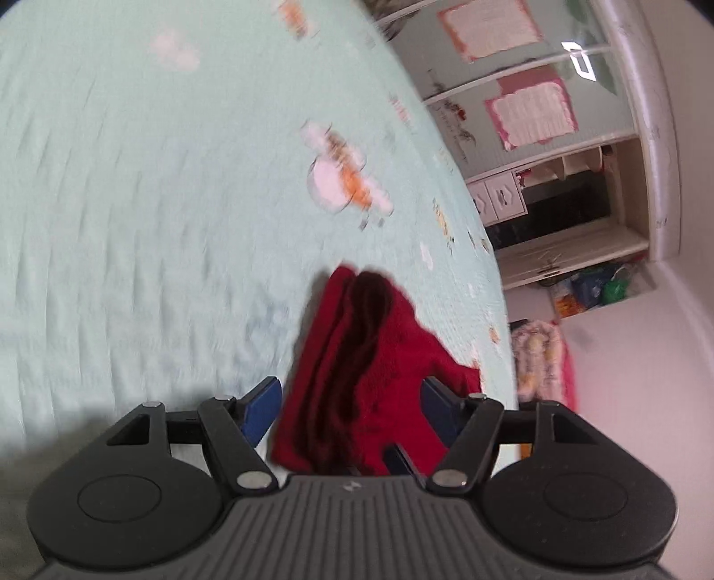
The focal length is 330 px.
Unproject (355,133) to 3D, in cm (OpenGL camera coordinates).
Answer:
(0.6, 25.3, -45.1)

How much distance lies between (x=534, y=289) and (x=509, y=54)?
7.357 feet

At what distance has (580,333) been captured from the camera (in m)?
2.371

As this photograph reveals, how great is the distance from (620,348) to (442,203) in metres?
2.321

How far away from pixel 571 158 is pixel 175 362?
3.259 metres

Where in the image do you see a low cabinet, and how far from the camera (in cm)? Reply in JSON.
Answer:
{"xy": [557, 214], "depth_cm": 418.6}

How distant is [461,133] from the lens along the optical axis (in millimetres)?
2154

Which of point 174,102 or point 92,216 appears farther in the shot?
point 174,102

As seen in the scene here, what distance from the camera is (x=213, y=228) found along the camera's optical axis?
7.58 inches

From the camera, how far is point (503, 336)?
4.205 ft

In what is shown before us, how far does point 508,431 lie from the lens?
8.3 cm

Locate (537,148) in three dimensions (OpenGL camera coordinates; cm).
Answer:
(141.5, 117.8, -204.8)

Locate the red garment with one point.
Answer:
(370, 357)

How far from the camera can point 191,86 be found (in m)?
0.188

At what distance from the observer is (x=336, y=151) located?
376 mm

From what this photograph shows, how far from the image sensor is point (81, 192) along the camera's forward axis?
0.374 feet

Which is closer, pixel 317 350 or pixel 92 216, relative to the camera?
pixel 92 216

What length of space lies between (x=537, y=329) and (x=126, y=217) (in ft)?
7.297

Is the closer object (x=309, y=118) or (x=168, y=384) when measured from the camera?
(x=168, y=384)
